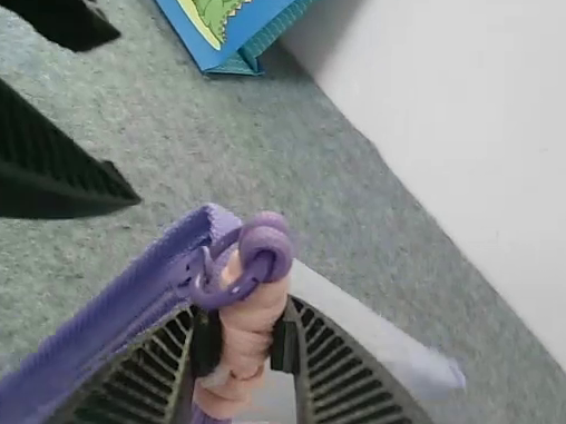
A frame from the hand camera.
Query: Let me know the depth of pixel (154, 62).
[A] 38 in
[B] 20 in
Result: [B]
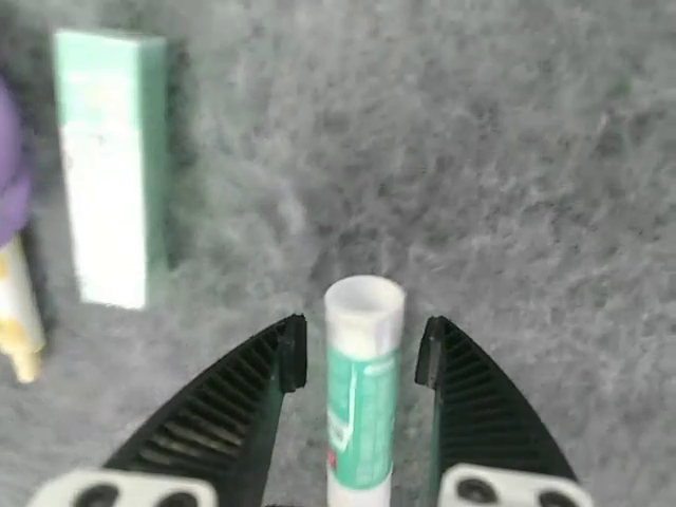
Query: Let me know the depth of the green-and-white glue-stick tube seen at (362, 391).
[A] 5 in
[B] 8 in
Result: [A]
